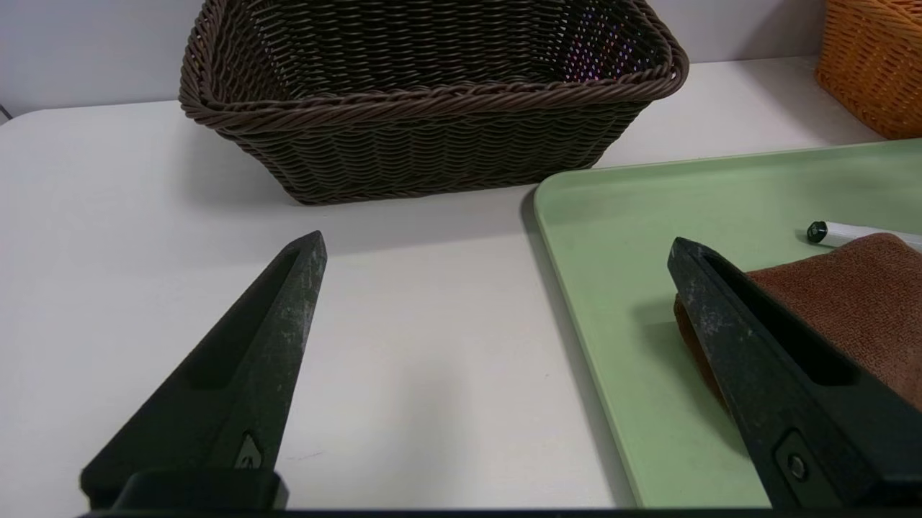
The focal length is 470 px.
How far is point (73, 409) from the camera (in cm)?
24.2
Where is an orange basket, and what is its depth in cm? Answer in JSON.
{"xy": [869, 69], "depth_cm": 39.0}
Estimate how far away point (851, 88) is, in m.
0.415
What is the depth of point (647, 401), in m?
0.244
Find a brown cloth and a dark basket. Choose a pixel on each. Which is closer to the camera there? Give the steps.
Brown cloth: at (850, 288), depth ≈ 21.7 cm
Dark basket: at (389, 98), depth ≈ 25.0 cm
Compare the depths: 21.7 < 25.0
Closer: brown cloth
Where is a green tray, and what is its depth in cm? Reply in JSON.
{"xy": [740, 203], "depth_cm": 33.9}
